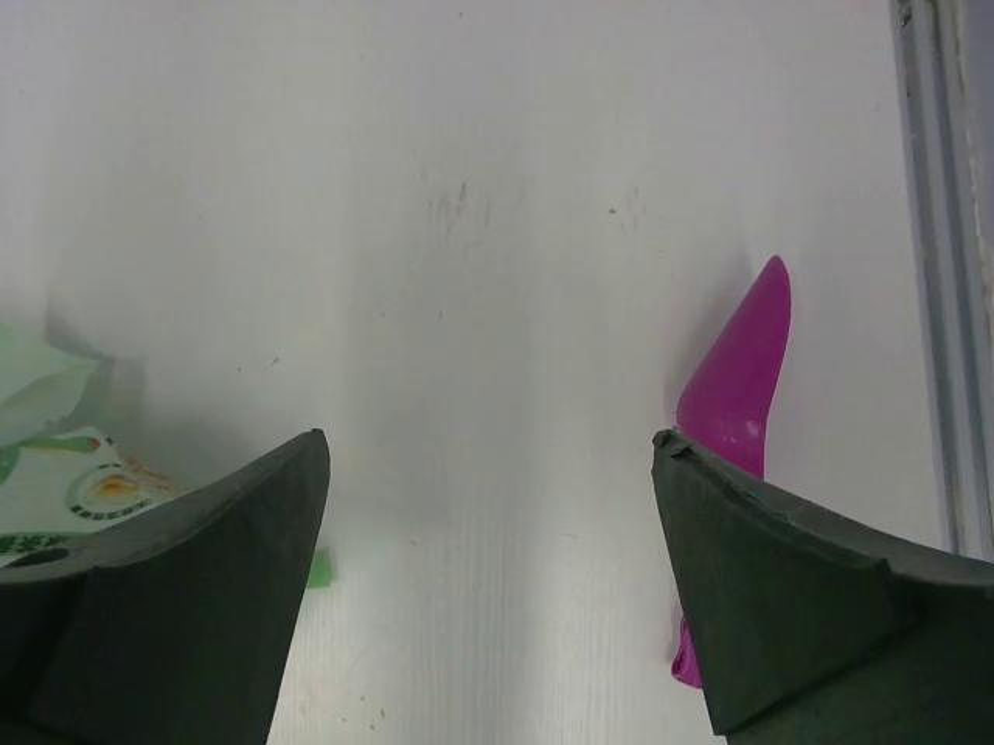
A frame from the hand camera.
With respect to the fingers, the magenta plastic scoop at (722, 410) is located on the right.
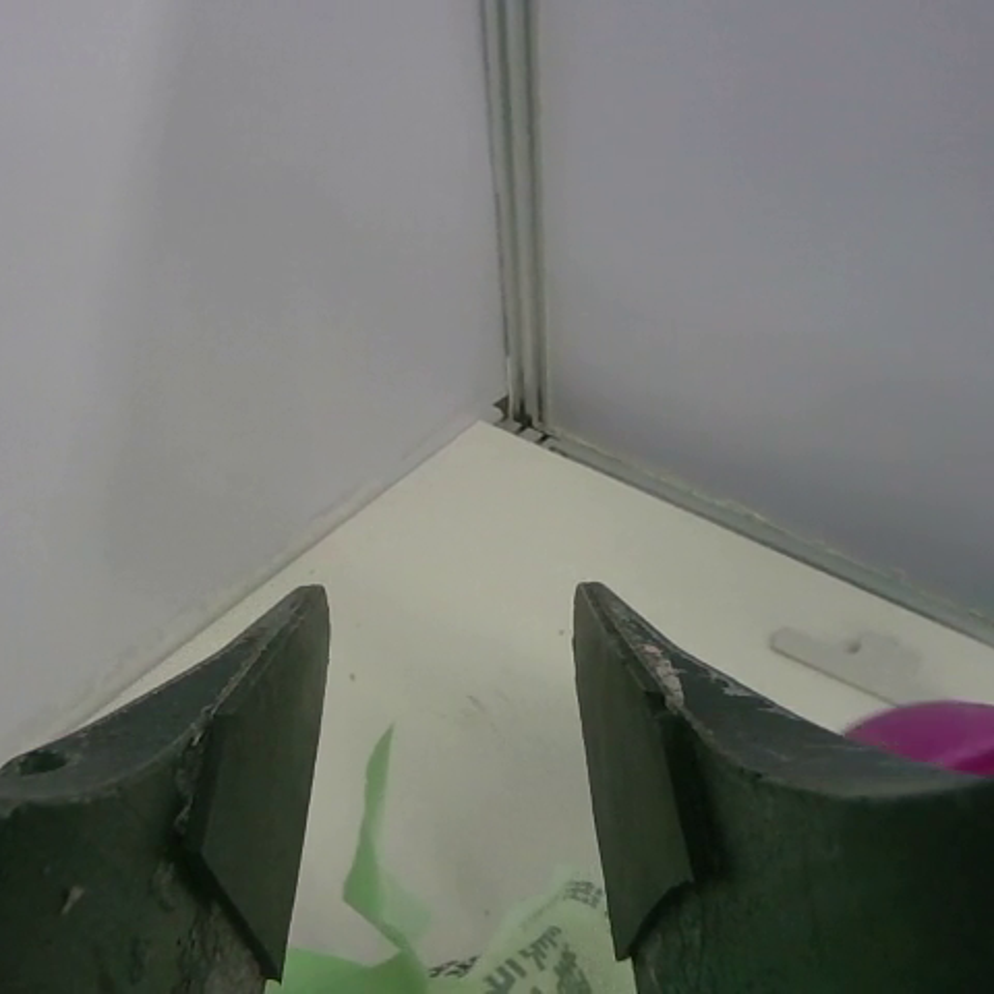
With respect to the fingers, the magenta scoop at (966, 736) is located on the right.
